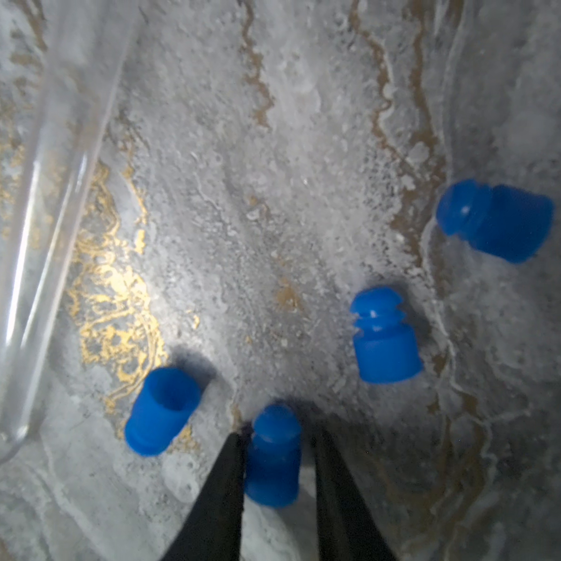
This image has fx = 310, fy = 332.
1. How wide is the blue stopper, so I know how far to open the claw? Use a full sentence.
Side to side, the width of the blue stopper is about 15 mm.
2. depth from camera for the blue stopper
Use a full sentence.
The range from the camera to the blue stopper is 84 mm.
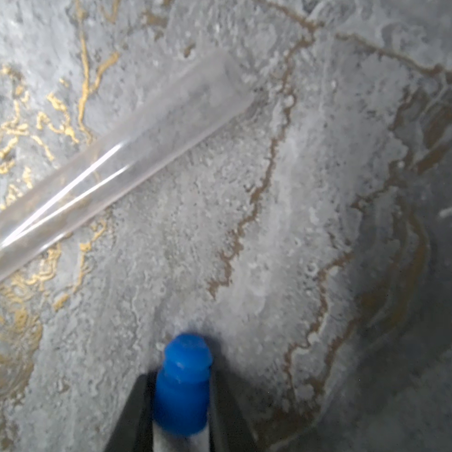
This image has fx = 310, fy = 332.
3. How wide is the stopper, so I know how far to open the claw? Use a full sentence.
Side to side, the width of the stopper is about 15 mm.
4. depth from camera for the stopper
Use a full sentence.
The range from the camera to the stopper is 83 mm.
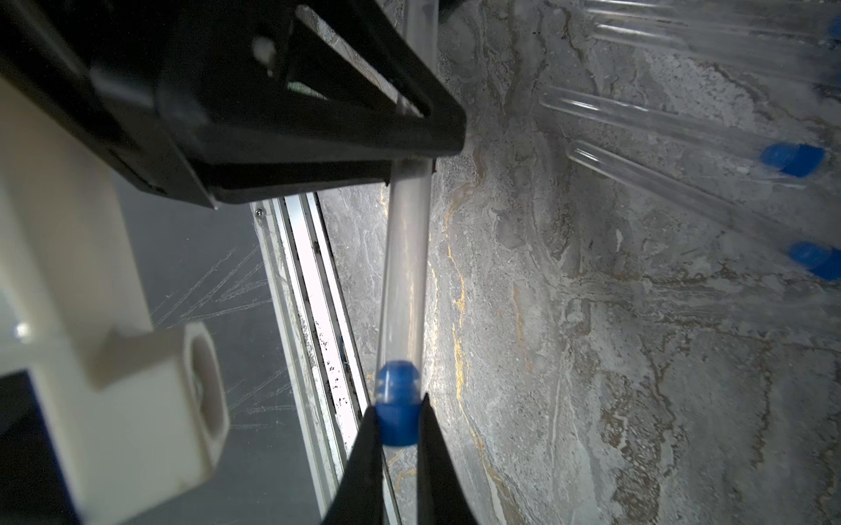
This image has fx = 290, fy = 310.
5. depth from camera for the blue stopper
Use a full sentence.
The range from the camera to the blue stopper is 86 mm.
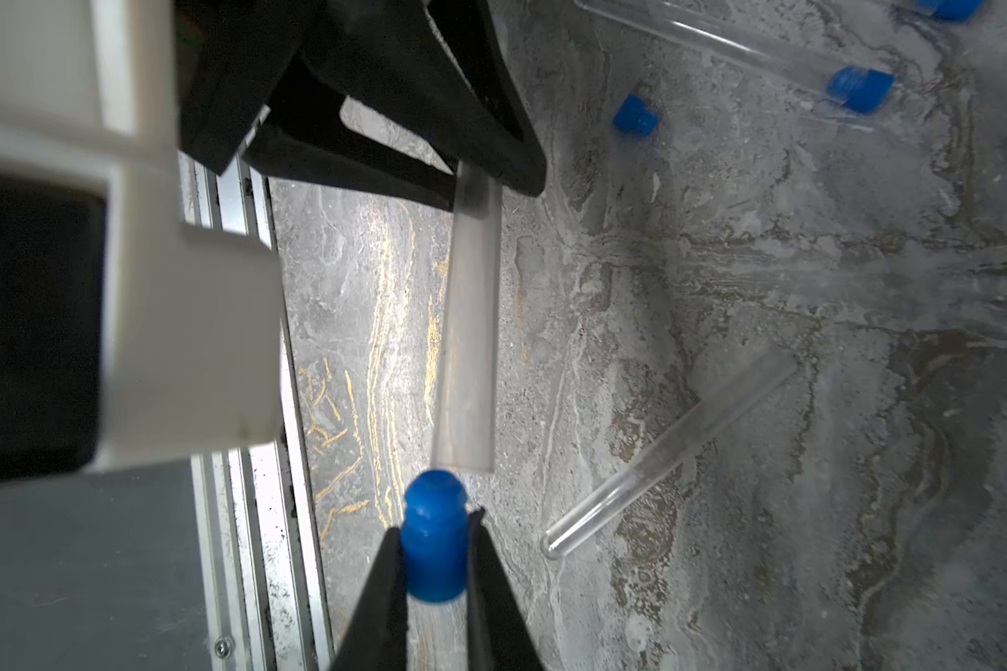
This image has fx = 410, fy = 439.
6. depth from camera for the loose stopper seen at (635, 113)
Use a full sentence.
The range from the camera to the loose stopper seen at (635, 113) is 218 mm.
